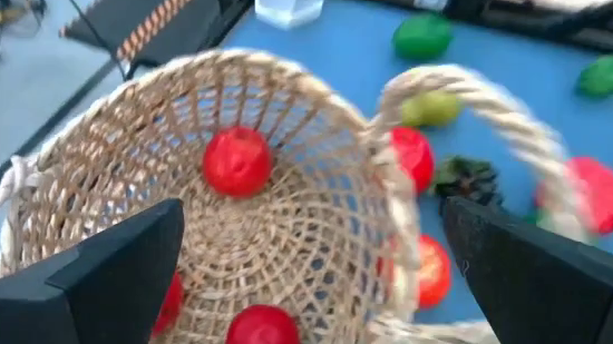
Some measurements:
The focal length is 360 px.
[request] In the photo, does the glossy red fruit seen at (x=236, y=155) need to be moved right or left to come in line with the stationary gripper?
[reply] right
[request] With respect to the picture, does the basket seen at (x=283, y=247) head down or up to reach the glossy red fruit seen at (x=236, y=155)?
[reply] up
